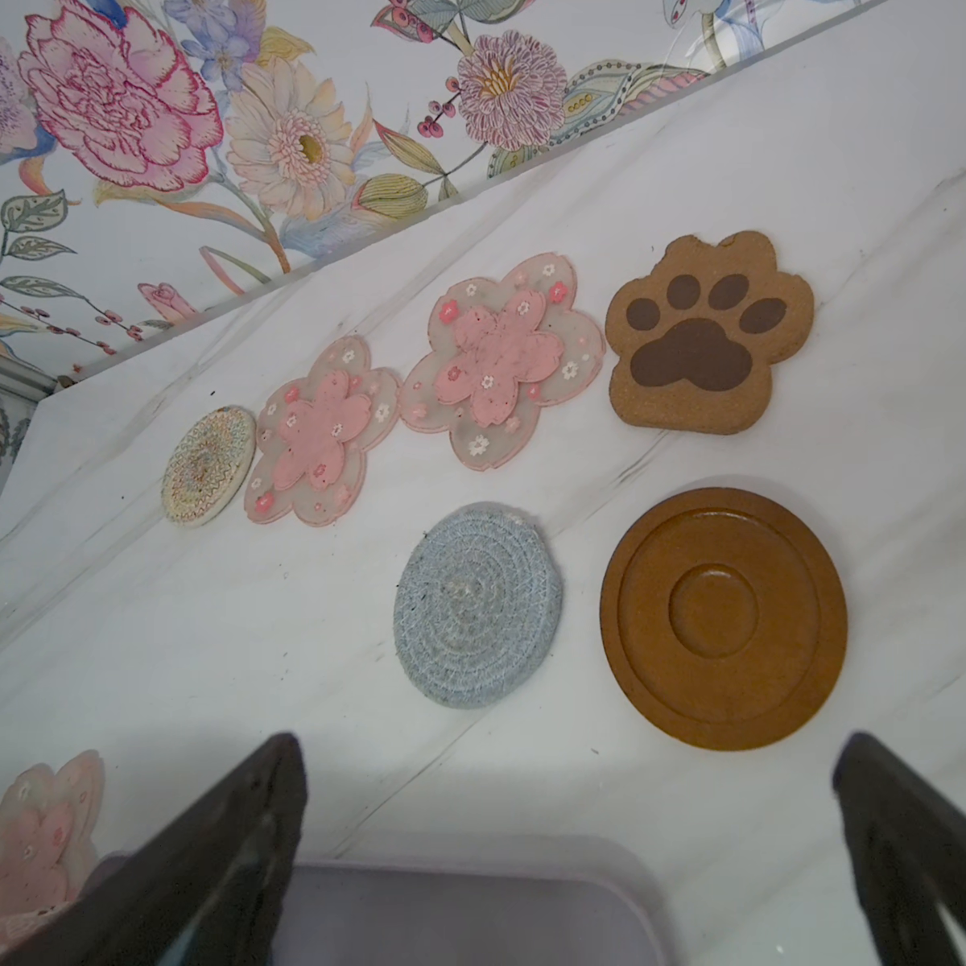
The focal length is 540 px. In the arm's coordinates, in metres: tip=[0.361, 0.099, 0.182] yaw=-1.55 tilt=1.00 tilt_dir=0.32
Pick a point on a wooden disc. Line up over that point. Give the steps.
Wooden disc: at (721, 592)
Where the gripper would land: (716, 753)
Error right in the image ~ 0.010 m
Error up in the image ~ 0.062 m
Image right, in the arm's axes = (cos(yaw), sin(yaw)) = (cos(-1.55), sin(-1.55)) = (0.021, -1.000)
Image up, in the arm's axes = (-sin(yaw), cos(yaw)) = (1.000, 0.021)
Move = error right * image right + error up * image up = 0.010 * (0.021, -1.000) + 0.062 * (1.000, 0.021) = (0.062, -0.009) m
Target = tip + move = (0.361, 0.099) + (0.062, -0.009) = (0.423, 0.090) m
Length of the move = sqrt(0.062**2 + (-0.009)**2) = 0.063 m
Already lined up (within 0.02 m)? 0.063 >= 0.02, so no
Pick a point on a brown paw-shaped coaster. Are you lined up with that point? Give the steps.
Brown paw-shaped coaster: at (716, 316)
Where the gripper would land: (716, 753)
Error right in the image ~ 0.027 m
Error up in the image ~ 0.205 m
Image right, in the arm's axes = (cos(yaw), sin(yaw)) = (cos(-1.55), sin(-1.55)) = (0.021, -1.000)
Image up, in the arm's axes = (-sin(yaw), cos(yaw)) = (1.000, 0.021)
Move = error right * image right + error up * image up = 0.027 * (0.021, -1.000) + 0.205 * (1.000, 0.021) = (0.206, -0.023) m
Target = tip + move = (0.361, 0.099) + (0.206, -0.023) = (0.567, 0.076) m
Length of the move = sqrt(0.206**2 + (-0.023)**2) = 0.207 m
Lined up (within 0.02 m)? 0.207 >= 0.02, so no
